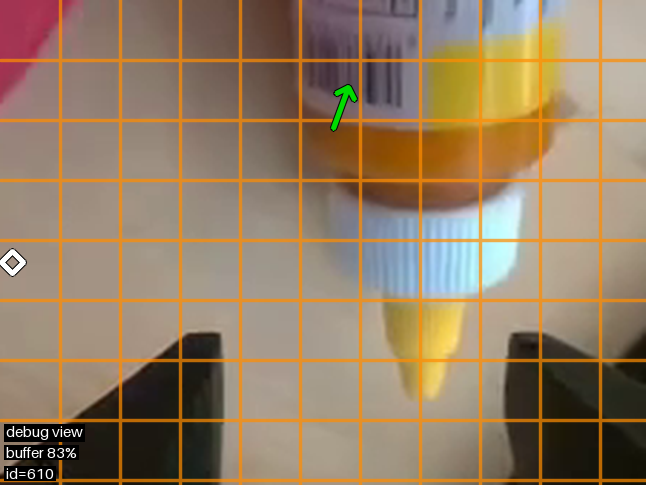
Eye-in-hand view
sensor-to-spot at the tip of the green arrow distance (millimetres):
125
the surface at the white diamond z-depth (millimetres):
140
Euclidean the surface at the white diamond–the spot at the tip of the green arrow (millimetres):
58
